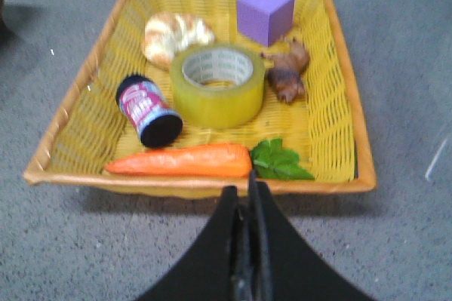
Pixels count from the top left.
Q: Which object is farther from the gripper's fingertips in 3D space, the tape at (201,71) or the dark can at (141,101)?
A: The tape.
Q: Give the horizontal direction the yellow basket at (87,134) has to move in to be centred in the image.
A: Right.
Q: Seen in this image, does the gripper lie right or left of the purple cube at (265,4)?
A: Left.
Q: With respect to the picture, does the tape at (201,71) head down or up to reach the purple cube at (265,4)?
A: Up.
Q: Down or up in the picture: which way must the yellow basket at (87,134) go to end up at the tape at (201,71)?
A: Up.
